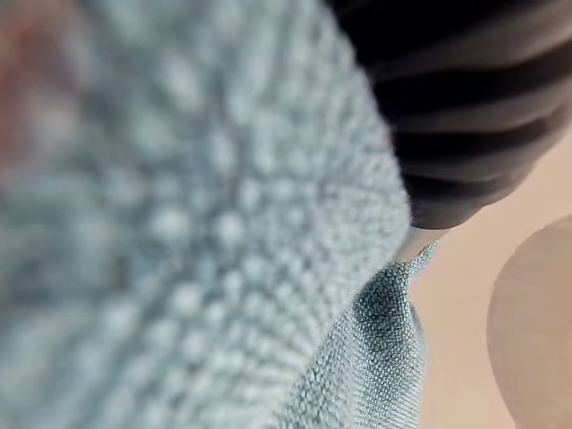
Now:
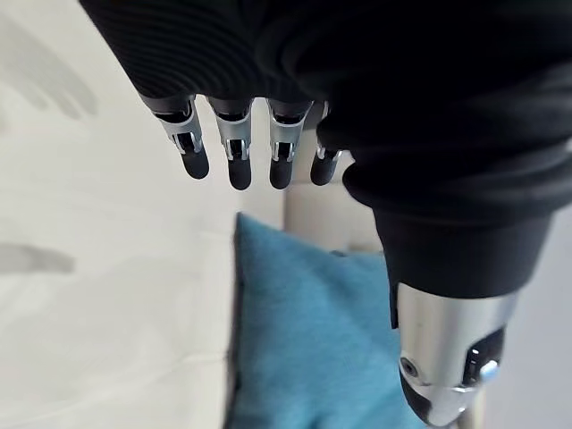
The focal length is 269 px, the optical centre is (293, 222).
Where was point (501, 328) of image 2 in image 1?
on the gripper
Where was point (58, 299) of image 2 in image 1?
out of view
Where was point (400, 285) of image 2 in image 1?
on the gripper
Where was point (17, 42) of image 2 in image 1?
out of view
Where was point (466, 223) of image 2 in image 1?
on the gripper
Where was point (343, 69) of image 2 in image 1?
moved
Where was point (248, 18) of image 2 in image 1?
moved
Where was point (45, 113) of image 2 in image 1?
out of view
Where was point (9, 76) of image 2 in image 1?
out of view
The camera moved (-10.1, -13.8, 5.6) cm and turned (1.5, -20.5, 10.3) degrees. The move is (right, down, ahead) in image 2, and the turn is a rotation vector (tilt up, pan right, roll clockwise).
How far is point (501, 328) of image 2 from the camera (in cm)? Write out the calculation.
Same point in image 1: it moves with the camera, so can't triangulate
Estimated depth ≈ 9.2 cm
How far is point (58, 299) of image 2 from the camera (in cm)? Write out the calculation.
Same point in image 1: out of view, so can't triangulate
Estimated depth ≈ 19.1 cm
